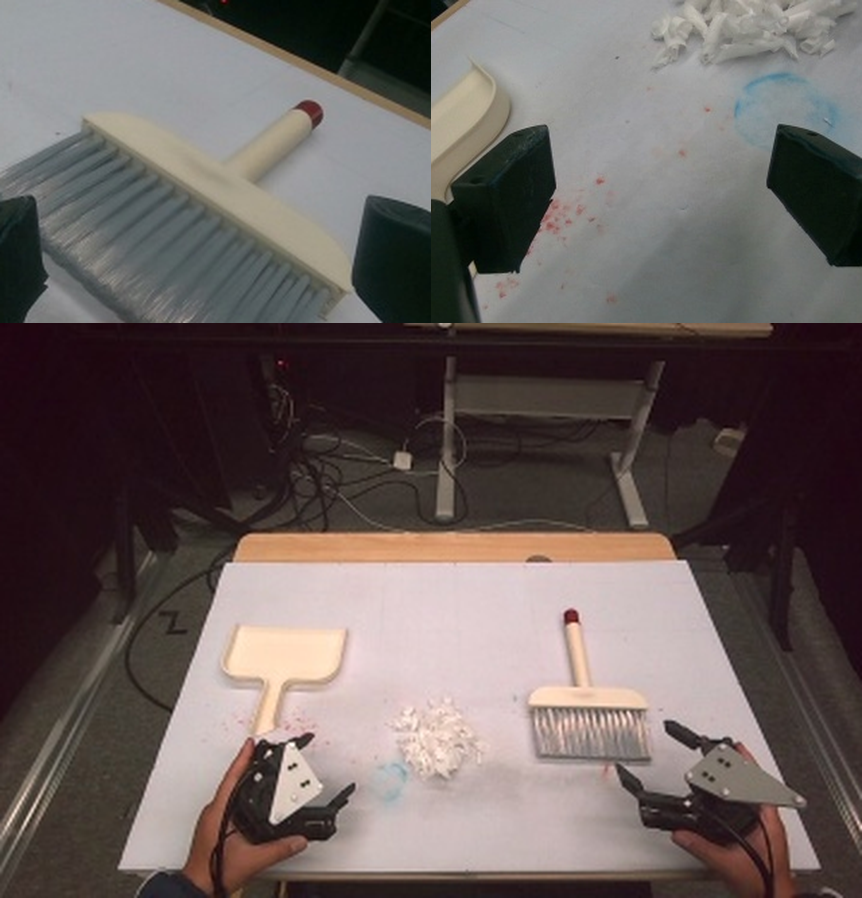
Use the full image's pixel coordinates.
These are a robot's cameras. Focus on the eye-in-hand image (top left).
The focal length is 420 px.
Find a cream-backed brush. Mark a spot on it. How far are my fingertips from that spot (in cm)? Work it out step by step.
Where the fingertips would meet: pixel (197, 231), depth ≈ 11.2 cm
Cream-backed brush: pixel (191, 237), depth ≈ 19.1 cm
Forward = object depth - fingertip depth = 19.1 - 11.2 = 7.9 cm
Right of the fingertips ≈ 0.3 cm
Down from the fingertips ≈ 0.7 cm
Straight-line distance = √(forward² + right² + down²) = √(7.9² + 0.3² + 0.7²) = 7.9 cm
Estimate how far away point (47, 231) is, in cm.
17.5
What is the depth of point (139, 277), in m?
0.168
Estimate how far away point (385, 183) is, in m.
0.304
